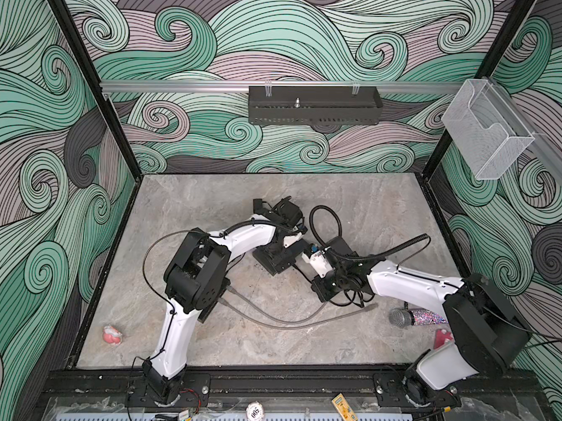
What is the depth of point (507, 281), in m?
0.873
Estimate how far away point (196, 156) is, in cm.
125.6
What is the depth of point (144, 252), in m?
1.021
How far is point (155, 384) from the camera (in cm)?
64.3
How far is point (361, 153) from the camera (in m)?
1.231
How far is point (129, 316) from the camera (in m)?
0.869
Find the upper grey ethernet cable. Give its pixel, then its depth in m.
(258, 308), 0.886 m
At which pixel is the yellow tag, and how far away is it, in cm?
(350, 417), 70.1 cm
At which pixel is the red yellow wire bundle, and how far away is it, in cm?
(199, 404), 72.0 cm
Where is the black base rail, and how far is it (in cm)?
(193, 388), 75.4 cm
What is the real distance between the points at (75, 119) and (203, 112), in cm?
38.9
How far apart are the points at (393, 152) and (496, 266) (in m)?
0.534
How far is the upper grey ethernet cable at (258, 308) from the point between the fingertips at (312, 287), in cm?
16.9
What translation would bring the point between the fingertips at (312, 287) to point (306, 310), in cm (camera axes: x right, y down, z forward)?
-2.2, 6.1, -1.4
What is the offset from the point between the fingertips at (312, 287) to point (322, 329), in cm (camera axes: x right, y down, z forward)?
2.0, 10.2, -4.9
